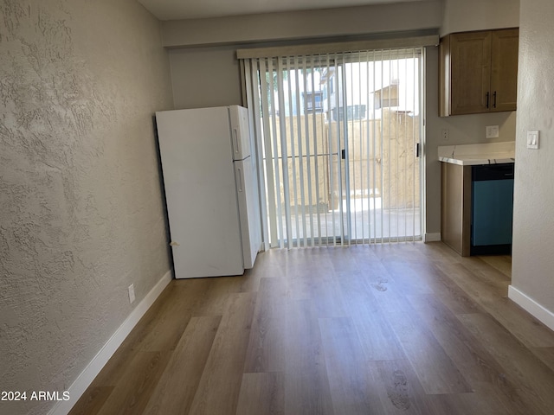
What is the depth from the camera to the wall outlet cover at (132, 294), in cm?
274.4
